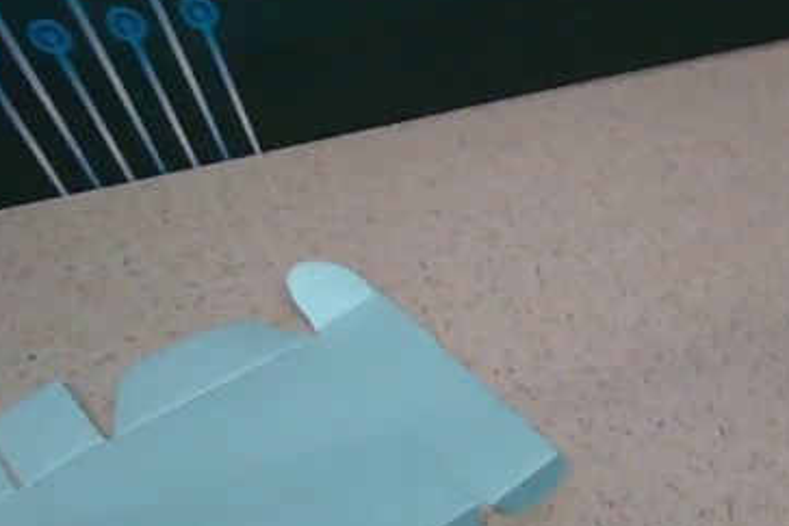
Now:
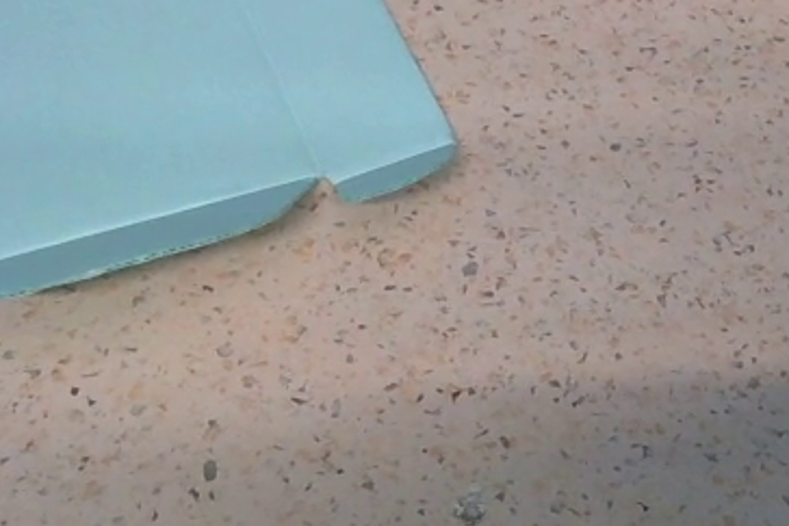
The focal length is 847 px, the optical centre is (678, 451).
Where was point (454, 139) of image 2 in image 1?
[557, 451]
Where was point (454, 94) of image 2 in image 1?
[544, 422]
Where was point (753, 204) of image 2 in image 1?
[763, 434]
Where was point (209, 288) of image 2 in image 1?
out of view
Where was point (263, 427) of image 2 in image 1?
out of view
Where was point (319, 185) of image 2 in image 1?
[482, 508]
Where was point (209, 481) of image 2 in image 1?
out of view
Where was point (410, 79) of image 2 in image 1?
[514, 421]
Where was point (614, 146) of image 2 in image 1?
[660, 424]
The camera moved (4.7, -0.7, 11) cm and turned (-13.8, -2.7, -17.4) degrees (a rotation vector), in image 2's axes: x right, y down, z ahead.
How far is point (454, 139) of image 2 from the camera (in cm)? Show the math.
Same point in image 1: (557, 451)
Lens distortion: small
Without the rotation = (557, 451) rotated by (13.8, 2.7, 17.4) degrees = (631, 215)
Shift in x = 631 − 454 = 177 px
Pixels from centre = 631 − 678 = -47 px
Depth = (focal length × move right − pixels from centre × move ahead) / shift = (847 × 4.7 − (-47) × 11) / 177 = (3980.9 − (-517)) / 177 = 4497.9 / 177 = 25.4 cm
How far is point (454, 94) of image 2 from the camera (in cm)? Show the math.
Same point in image 1: (544, 422)
Lens distortion: small
Without the rotation = (544, 422) rotated by (13.8, 2.7, 17.4) degrees = (626, 181)
Shift in x = 626 − 454 = 172 px
Pixels from centre = 626 − 678 = -52 px
Depth = (focal length × move right − pixels from centre × move ahead) / shift = (847 × 4.7 − (-52) × 11) / 172 = (3980.9 − (-572)) / 172 = 4552.9 / 172 = 26.5 cm
